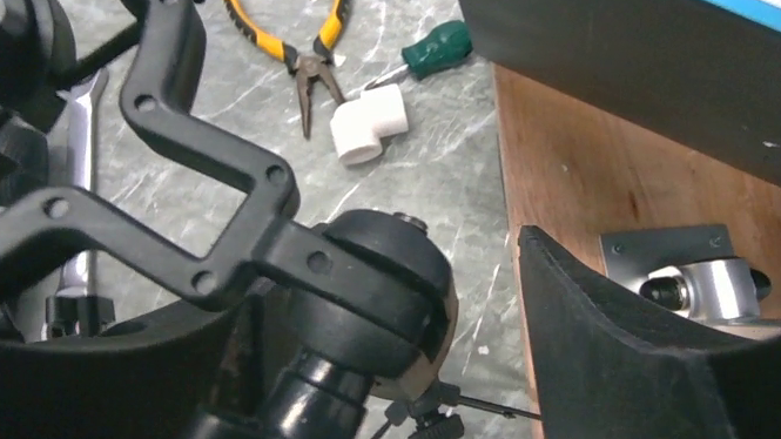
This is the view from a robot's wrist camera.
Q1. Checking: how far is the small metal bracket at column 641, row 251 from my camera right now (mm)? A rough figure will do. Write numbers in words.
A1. three hundred sixty-nine millimetres

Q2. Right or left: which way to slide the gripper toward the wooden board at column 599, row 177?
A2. right

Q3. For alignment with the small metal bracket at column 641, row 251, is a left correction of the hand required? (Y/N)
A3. N

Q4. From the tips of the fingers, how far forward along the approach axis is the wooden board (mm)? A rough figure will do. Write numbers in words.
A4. one hundred sixty-six millimetres

